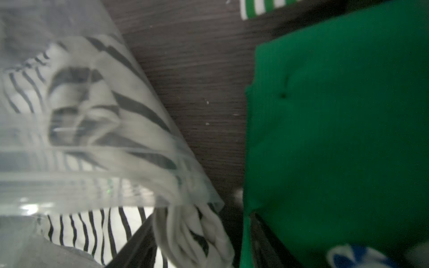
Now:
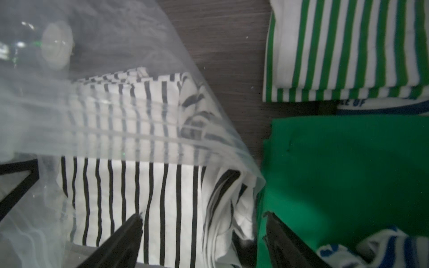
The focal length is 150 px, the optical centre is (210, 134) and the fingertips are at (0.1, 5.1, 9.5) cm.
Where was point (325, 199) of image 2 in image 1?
[346, 173]
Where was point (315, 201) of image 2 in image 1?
[328, 177]
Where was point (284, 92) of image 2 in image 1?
out of view
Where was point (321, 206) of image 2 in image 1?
[339, 185]
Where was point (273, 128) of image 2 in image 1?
[256, 64]
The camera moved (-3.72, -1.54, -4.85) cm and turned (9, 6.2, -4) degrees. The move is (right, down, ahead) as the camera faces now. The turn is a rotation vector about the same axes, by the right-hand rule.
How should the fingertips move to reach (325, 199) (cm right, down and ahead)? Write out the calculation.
Match in image 1: (346, 173)
Lens distortion: small
Corrected for the turn = (346, 173) rotated by (-9, -6.2, 4) degrees = (322, 204)
Disparity in y = 204 − 199 = 5 px, too small to triangulate
Estimated depth ≈ 11.1 cm
Right of the camera ≈ 8.5 cm
Down from the camera ≈ 4.5 cm
From the fingertips = (right, down, depth) − fingertips = (8.5, 4.5, 11.1) − (0.1, 5.1, 9.5) = (8.4, -0.6, 1.6) cm
Between the fingers? no
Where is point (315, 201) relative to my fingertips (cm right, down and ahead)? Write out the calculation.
Match in image 1: (328, 177)
Lens distortion: small, but non-square pixels can throw off triangulation
Estimated depth ≈ 11.3 cm
Right of the camera ≈ 8.0 cm
Down from the camera ≈ 4.7 cm
From the fingertips = (right, down, depth) − fingertips = (8.0, 4.7, 11.3) − (0.1, 5.1, 9.5) = (7.9, -0.4, 1.8) cm
Between the fingers? no
